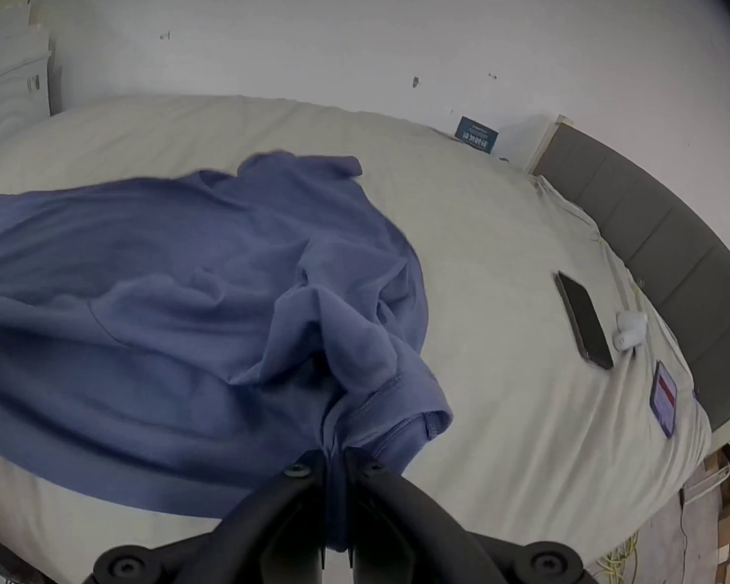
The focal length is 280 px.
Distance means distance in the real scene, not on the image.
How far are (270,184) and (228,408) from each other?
0.23 metres

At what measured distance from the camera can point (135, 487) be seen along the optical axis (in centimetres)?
8.8

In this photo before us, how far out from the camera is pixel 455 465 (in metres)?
0.15

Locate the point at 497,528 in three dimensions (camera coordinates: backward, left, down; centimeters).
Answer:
(-12.7, -9.0, 14.6)

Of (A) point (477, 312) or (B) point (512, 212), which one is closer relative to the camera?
(A) point (477, 312)

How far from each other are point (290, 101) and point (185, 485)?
3.340 ft

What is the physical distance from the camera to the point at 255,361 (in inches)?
6.05

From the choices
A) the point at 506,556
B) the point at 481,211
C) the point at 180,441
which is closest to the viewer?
the point at 506,556

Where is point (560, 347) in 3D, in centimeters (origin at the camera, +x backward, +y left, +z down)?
(-27.9, -22.9, 5.6)

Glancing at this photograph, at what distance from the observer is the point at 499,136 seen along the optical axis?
1.03m

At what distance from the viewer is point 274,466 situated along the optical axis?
0.12 m

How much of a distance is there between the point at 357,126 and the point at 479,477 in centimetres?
74.0

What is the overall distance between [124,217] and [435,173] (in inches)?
19.60

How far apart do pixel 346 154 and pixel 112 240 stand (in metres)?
0.38

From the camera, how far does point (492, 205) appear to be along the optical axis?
48.9cm

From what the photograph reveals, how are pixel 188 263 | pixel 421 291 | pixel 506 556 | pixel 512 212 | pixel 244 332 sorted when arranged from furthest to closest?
1. pixel 512 212
2. pixel 421 291
3. pixel 188 263
4. pixel 244 332
5. pixel 506 556

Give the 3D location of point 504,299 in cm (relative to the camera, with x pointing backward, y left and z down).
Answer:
(-29.5, -15.5, 0.4)

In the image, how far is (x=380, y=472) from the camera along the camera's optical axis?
77mm

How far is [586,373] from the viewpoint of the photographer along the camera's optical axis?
268 millimetres

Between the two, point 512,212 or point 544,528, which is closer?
point 544,528

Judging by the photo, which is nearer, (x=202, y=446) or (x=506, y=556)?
(x=506, y=556)

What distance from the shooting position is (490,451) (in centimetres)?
16.5

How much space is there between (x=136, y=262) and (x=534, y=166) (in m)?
1.36
